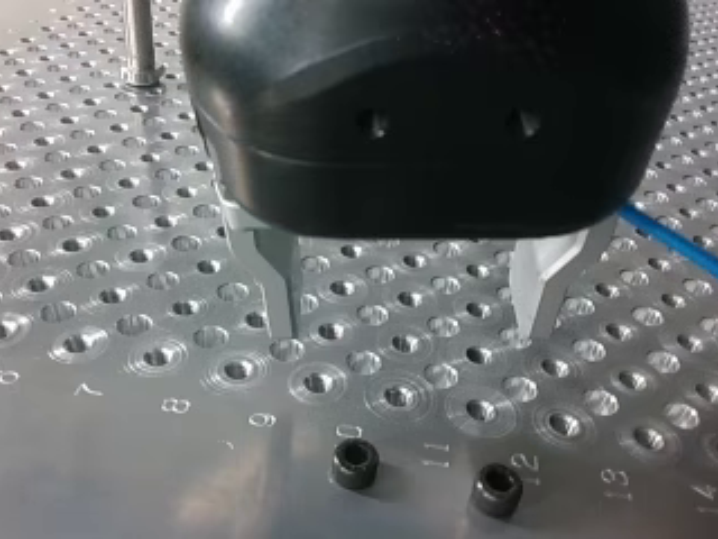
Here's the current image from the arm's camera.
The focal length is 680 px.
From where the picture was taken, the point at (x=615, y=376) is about 180 mm away.
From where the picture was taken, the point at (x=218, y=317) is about 183 mm away.
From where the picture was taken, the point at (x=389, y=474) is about 146 mm away.
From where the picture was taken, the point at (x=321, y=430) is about 155 mm away.
